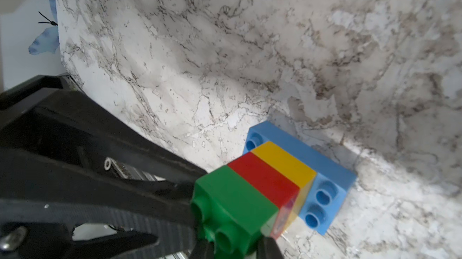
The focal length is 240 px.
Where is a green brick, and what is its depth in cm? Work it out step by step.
Location: (235, 213)
Edges: (193, 197), (254, 248)
Apparent span = sqrt((254 - 193)^2 + (248 - 197)^2) = 80 px
Actual span: about 3.0 cm
Distance = focal length * actual span / apparent span = 240 * 3.0 / 80 = 9.0 cm
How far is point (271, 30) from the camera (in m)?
0.146
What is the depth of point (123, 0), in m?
0.257
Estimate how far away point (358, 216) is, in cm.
13.4
